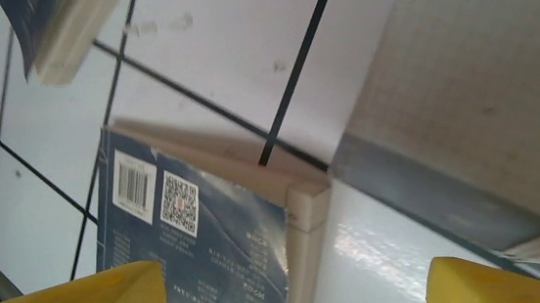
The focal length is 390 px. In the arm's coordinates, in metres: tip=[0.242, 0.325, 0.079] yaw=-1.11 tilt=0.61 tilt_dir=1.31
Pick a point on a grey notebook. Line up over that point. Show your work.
Grey notebook: pixel (492, 45)
Spot straight below the gripper: (370, 213)
Error right in the image ≈ 0.042 m
Error up in the image ≈ 0.060 m
Image right, in the arm's axes = (cos(yaw), sin(yaw)) = (cos(-1.11), sin(-1.11)) = (0.445, -0.896)
Image up, in the arm's axes = (-sin(yaw), cos(yaw)) = (0.896, 0.445)
Move = error right × image right + error up × image up = 0.042 × (0.445, -0.896) + 0.060 × (0.896, 0.445) = (0.072, -0.011) m
New position = tip + move = (0.242, 0.325) + (0.072, -0.011) = (0.314, 0.314) m
Distance to move = √(0.072² + (-0.011)²) = 0.073 m
Lined up before the move (within 0.02 m)? 0.073 ≥ 0.02, so no
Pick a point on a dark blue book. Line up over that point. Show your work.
Dark blue book: pixel (199, 289)
Spot straight below the gripper: (370, 213)
Error right in the image ≈ -0.076 m
Error up in the image ≈ -0.041 m
Image right, in the arm's axes = (cos(yaw), sin(yaw)) = (cos(-1.11), sin(-1.11)) = (0.445, -0.896)
Image up, in the arm's axes = (-sin(yaw), cos(yaw)) = (0.896, 0.445)
Move = error right × image right + error up × image up = -0.076 × (0.445, -0.896) + (-0.041) × (0.896, 0.445) = (-0.071, 0.050) m
New position = tip + move = (0.242, 0.325) + (-0.071, 0.050) = (0.171, 0.375) m
Distance to move = √((-0.071)² + 0.050²) = 0.087 m
Lined up before the move (within 0.02 m)? 0.087 ≥ 0.02, so no
